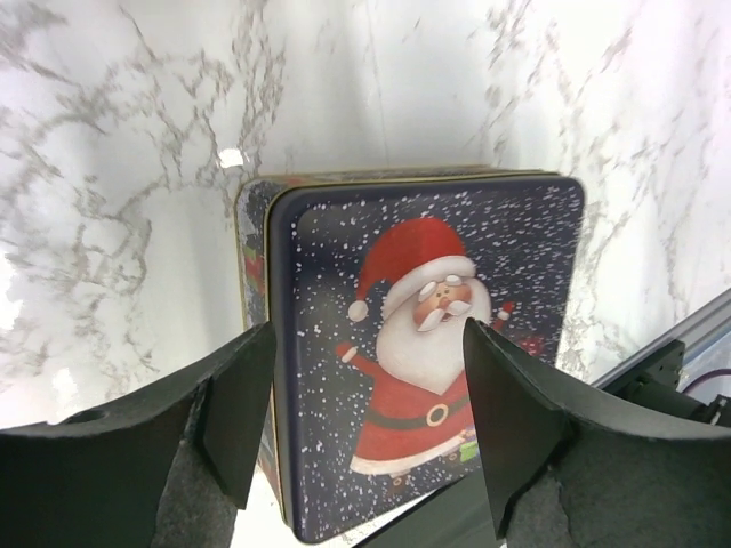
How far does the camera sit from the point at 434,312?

approximately 203 millimeters

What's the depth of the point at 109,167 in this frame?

approximately 176 millimeters

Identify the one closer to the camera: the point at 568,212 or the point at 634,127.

the point at 568,212

